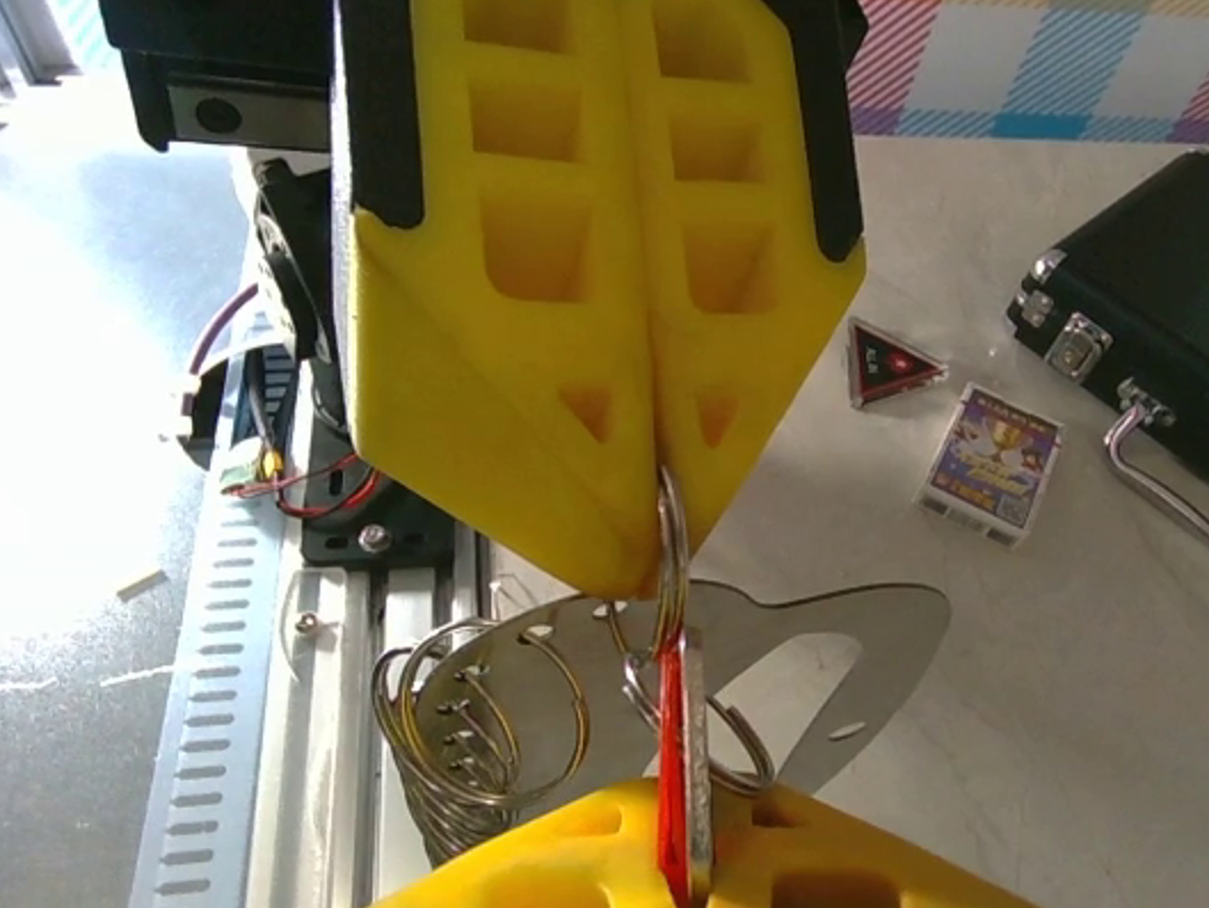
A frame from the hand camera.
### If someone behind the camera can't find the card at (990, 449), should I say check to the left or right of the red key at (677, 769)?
right

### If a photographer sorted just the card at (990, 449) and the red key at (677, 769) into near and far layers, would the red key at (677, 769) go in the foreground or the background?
the foreground

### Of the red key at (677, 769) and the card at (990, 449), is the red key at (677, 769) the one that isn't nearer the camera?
no

